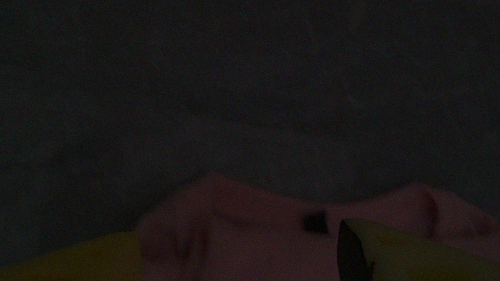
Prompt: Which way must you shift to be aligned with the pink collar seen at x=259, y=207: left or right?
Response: right

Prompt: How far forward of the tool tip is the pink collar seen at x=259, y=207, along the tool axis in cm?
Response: around 10.5 cm

